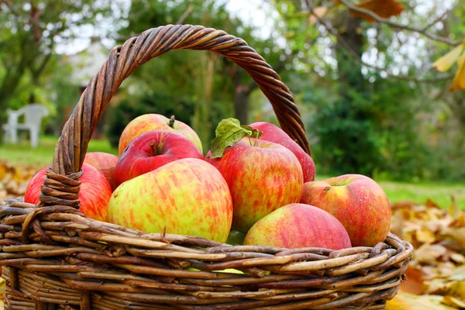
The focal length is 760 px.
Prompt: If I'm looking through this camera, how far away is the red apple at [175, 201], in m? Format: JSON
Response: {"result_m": 0.506}

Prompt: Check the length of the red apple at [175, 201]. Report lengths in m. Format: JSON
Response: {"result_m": 0.083}

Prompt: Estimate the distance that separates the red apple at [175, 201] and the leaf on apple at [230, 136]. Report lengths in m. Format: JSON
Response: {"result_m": 0.093}

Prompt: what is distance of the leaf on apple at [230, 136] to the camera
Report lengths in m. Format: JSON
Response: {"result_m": 0.579}

